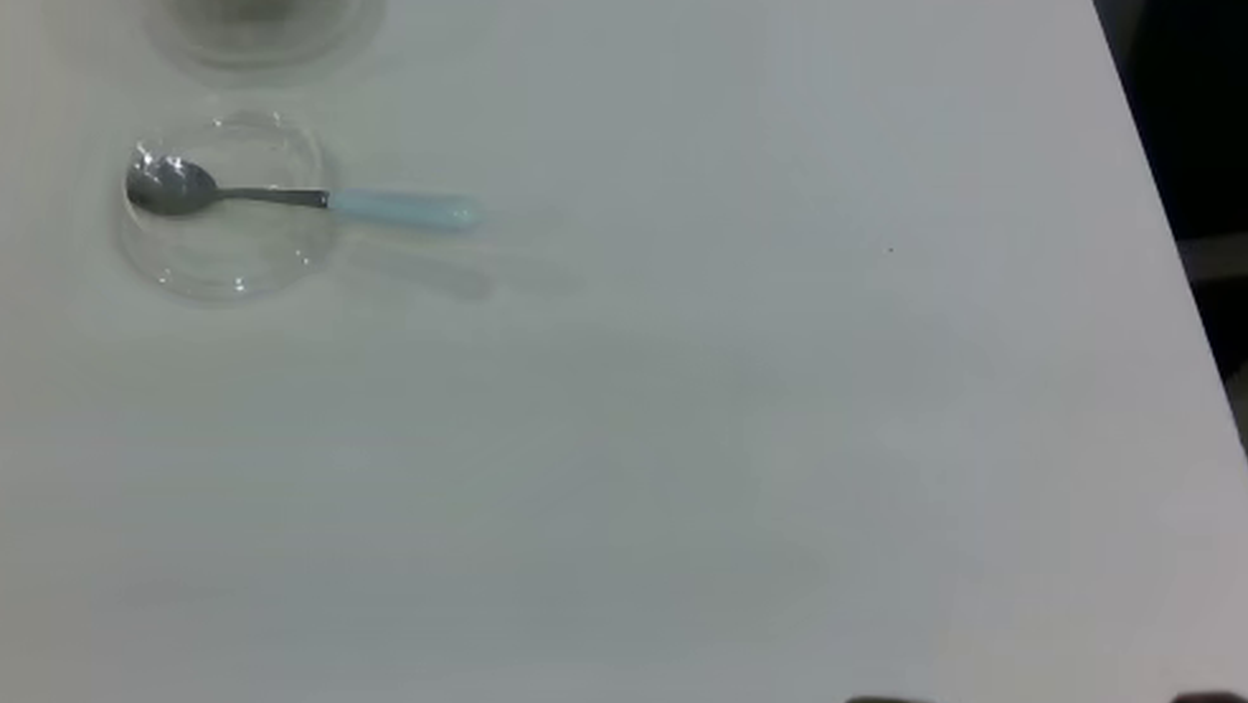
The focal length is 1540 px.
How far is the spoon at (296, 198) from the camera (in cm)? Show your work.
Real span ≈ 13.1 cm
Edges: (129, 182), (477, 217)
Apparent span = √((477 - 129)² + (217 - 182)²) = 350 px
Distance from the camera = focal length × real span / apparent span = 1540 × 13.1 / 350 = 57.6 cm
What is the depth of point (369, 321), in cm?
55.5
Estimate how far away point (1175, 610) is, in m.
0.49
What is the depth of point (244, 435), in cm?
53.3
